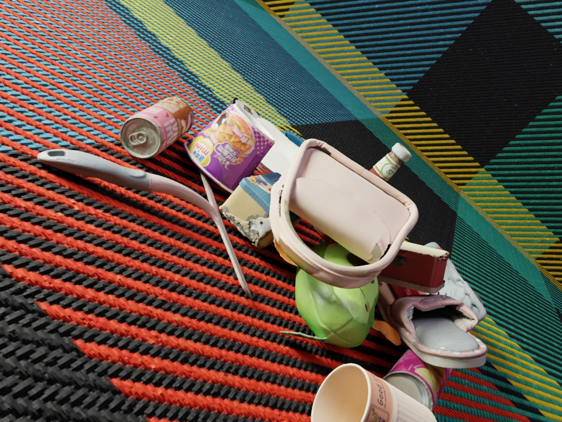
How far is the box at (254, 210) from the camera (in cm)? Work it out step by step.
Endpoints: (259, 174), (260, 248)
True size ≈ 10.8 cm
Size in the image = √((260 − 259)² + (248 − 174)²) = 74 px
Focal length ≈ 540 px
Distance from the camera = focal length × true size ÷ size in the image = 540 × 10.8 ÷ 74 = 78.8 cm
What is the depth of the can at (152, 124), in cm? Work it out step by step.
Endpoints: (123, 146), (192, 108)
True size ≈ 10.9 cm
Size in the image = √((192 − 123)² + (146 − 108)²) = 79 px
Distance from the camera = focal length × true size ÷ size in the image = 540 × 10.9 ÷ 79 = 74.5 cm
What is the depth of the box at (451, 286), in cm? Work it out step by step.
Endpoints: (425, 245), (482, 320)
True size ≈ 16.9 cm
Size in the image = √((482 − 425)² + (320 − 245)²) = 94 px
Distance from the camera = focal length × true size ÷ size in the image = 540 × 16.9 ÷ 94 = 97.1 cm
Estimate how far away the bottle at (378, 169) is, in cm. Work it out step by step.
Endpoints: (405, 147), (320, 235)
True size ≈ 20.9 cm
Size in the image = √((405 − 320)² + (235 − 147)²) = 122 px
Distance from the camera = focal length × true size ÷ size in the image = 540 × 20.9 ÷ 122 = 92.5 cm
